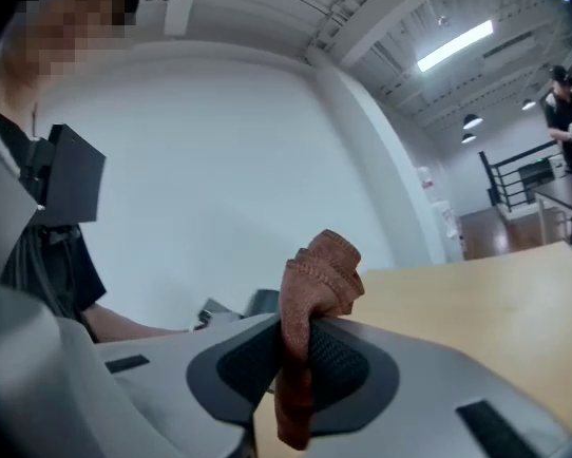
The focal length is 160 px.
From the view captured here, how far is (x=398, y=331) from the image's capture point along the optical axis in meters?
0.34

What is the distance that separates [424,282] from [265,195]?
78.6 cm

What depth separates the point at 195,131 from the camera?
0.66 metres

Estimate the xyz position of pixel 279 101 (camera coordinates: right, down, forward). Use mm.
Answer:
(-65, -917, 982)

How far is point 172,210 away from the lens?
543 millimetres

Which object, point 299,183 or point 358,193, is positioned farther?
point 358,193

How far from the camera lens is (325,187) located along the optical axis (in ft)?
3.09

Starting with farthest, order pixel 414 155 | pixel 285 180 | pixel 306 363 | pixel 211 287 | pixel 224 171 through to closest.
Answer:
pixel 414 155 > pixel 285 180 > pixel 224 171 > pixel 211 287 > pixel 306 363

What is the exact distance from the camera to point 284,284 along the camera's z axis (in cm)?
9.9

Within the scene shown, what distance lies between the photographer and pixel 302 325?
3.46 inches

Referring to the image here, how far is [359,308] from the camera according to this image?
0.56m

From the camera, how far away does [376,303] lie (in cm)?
53.6

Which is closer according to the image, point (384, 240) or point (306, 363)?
point (306, 363)

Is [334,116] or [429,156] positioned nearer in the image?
[334,116]

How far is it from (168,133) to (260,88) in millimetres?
761

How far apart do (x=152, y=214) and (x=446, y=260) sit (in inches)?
92.97

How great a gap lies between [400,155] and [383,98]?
2366 millimetres

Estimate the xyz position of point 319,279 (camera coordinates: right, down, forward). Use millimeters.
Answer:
(21, 32, 96)

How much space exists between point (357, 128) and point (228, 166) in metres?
1.13

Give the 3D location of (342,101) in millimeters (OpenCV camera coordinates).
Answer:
(484, -1151, 1163)

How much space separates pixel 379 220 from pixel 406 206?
9.56 inches

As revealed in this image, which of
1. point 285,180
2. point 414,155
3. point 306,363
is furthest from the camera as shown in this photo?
point 414,155

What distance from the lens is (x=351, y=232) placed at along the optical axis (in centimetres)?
94.2
